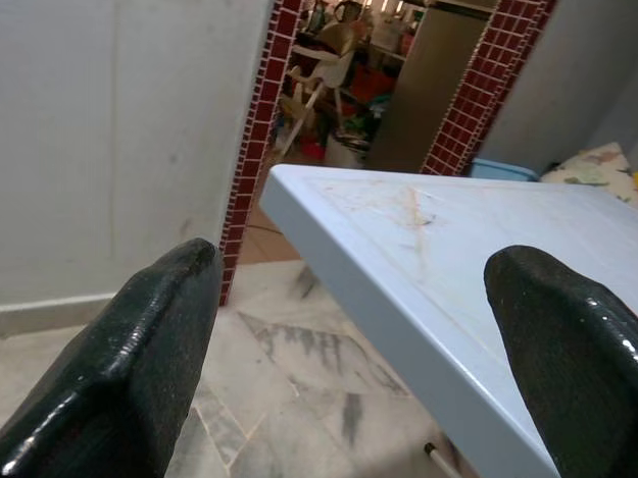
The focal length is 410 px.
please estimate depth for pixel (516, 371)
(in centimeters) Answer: About 9.1 centimeters
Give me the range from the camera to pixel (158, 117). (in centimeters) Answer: About 89.1 centimeters
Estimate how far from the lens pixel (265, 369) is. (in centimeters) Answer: About 109.7 centimeters
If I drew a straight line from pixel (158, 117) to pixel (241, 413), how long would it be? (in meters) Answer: About 0.695 meters
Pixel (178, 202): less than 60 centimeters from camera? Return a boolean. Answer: False
